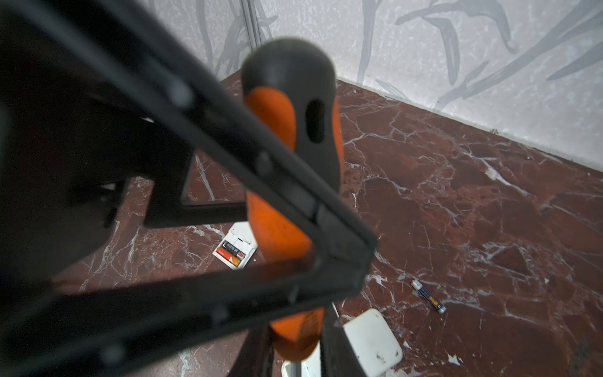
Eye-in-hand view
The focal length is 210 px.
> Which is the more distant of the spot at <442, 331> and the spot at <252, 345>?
The spot at <442, 331>
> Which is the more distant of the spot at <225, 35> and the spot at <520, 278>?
The spot at <225, 35>
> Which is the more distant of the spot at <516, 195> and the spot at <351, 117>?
The spot at <351, 117>
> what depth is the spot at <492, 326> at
Approx. 25.6 centimeters
